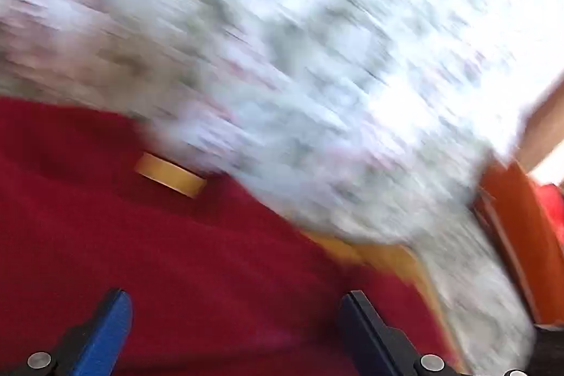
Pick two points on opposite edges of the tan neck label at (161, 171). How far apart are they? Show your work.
Physical size: about 6.0 cm
Edges: (138, 160), (201, 190)
Size in pixels = sqrt((201 - 138)^2 + (190 - 160)^2) = 70 px
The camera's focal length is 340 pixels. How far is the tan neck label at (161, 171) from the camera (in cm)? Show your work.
Depth = focal length * physical size / size in pixels = 340 * 6.0 / 70 = 29.1 cm
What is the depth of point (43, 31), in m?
0.178
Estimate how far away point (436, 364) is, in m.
0.069
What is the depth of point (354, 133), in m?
0.349
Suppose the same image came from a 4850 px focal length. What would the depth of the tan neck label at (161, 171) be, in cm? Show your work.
Depth = focal length * physical size / size in pixels = 4850 * 6.0 / 70 = 415.7 cm
